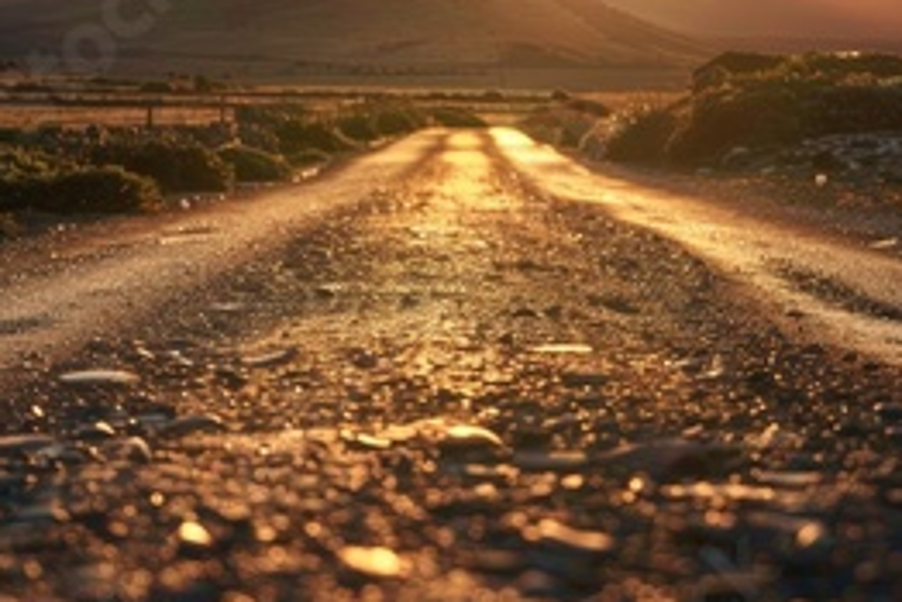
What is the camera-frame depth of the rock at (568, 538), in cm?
369.2
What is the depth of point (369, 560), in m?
3.512
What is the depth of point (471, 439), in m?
4.891
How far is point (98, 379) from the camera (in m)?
6.338
